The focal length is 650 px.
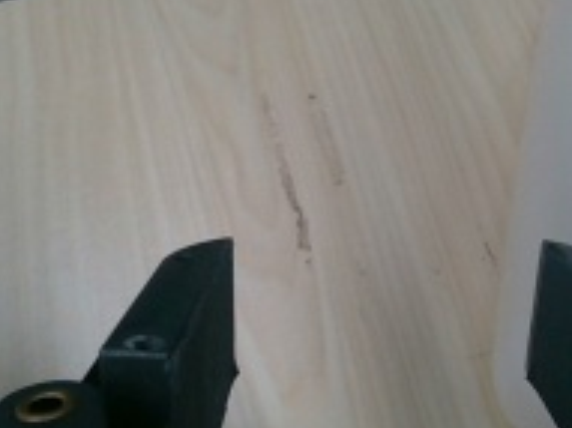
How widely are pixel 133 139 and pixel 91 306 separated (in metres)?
0.090

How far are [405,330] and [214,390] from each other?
208 millimetres

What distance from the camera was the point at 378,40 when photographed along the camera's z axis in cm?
35.7

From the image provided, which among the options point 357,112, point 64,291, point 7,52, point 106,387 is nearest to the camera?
point 106,387

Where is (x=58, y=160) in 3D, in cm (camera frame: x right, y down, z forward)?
(-11.5, -2.7, 33.8)

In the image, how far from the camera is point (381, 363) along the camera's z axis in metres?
0.276

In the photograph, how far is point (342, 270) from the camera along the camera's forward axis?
0.297 m

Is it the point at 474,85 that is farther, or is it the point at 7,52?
the point at 7,52

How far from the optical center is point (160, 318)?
0.253 feet

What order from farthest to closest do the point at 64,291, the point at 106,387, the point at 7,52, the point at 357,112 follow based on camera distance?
the point at 7,52, the point at 357,112, the point at 64,291, the point at 106,387

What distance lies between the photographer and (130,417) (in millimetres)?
70

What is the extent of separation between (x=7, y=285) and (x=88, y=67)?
12.8 centimetres

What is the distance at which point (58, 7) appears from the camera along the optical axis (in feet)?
1.269

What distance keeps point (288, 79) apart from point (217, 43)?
0.157 feet

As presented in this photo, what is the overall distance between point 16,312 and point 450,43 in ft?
0.847

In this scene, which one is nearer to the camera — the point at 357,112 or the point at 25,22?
the point at 357,112

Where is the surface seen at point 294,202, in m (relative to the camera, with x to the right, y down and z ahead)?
(0.005, -0.006, 0.316)

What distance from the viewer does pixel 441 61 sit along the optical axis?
1.139ft

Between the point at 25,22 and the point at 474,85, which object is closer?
the point at 474,85

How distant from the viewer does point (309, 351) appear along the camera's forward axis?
0.923ft

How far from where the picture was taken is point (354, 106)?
13.31 inches

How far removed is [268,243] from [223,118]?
77 millimetres

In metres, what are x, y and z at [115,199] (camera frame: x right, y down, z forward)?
(-0.083, -0.007, 0.325)
